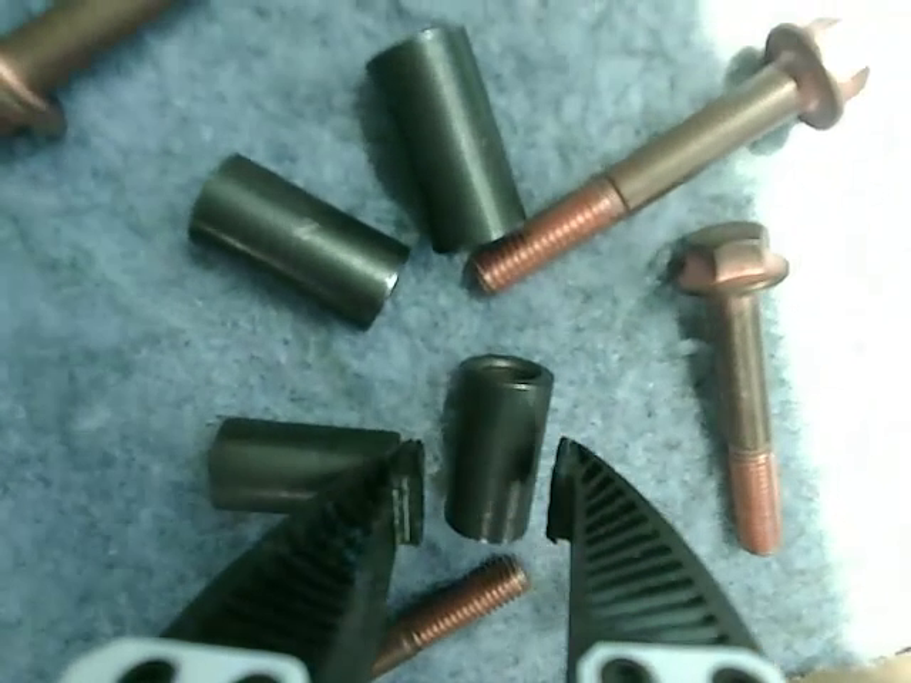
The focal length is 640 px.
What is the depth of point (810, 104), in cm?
11.0
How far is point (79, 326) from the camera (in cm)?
12.1
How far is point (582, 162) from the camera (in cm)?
12.1
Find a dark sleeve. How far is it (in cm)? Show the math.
Pixel: (494, 427)
Opposite edges: (474, 540), (506, 357)
Apparent size = √((506 - 474)² + (540 - 357)²) = 186 px
True size ≈ 3.7 cm
Depth = focal length × true size / apparent size = 640 × 3.7 / 186 = 12.7 cm
